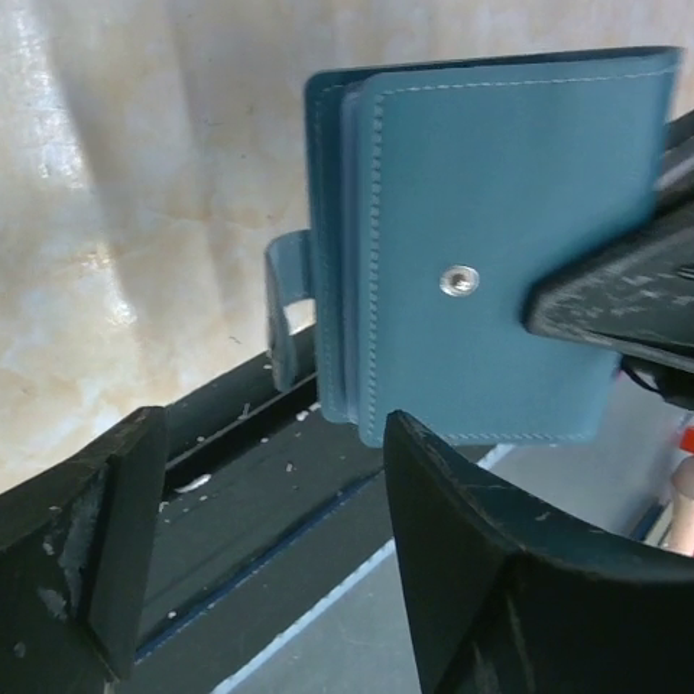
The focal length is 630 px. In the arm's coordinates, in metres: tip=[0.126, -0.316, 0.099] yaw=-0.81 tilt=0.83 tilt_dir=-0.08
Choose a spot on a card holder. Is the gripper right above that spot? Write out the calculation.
Card holder: at (483, 159)
Where the gripper would land: (108, 335)
Gap right in the image ≈ 0.044 m
Gap up in the image ≈ 0.061 m
Image right, in the arm's axes = (cos(yaw), sin(yaw)) = (cos(-0.81), sin(-0.81)) = (0.689, -0.724)
Image up, in the arm's axes = (-sin(yaw), cos(yaw)) = (0.724, 0.689)
Move = gap right × image right + gap up × image up = 0.044 × (0.689, -0.724) + 0.061 × (0.724, 0.689) = (0.074, 0.010) m
Target = tip + move = (0.126, -0.316) + (0.074, 0.010) = (0.200, -0.306) m
Length of the move = √(0.074² + 0.010²) = 0.075 m
Lined up (within 0.02 m)? 0.075 ≥ 0.02, so no
